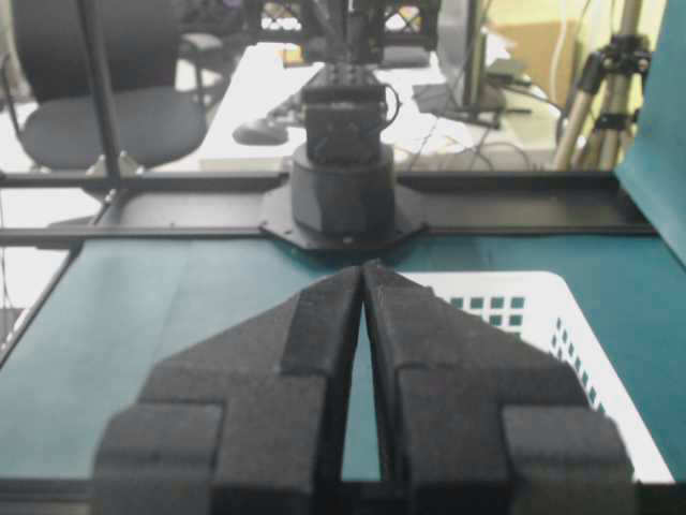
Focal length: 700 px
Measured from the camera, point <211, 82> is 2831 millimeters away.
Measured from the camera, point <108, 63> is 1923 millimeters away.
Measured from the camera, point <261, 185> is 934 millimeters away.
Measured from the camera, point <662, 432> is 538 millimeters away.
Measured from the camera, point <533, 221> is 843 millimeters away.
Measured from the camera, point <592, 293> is 707 millimeters away.
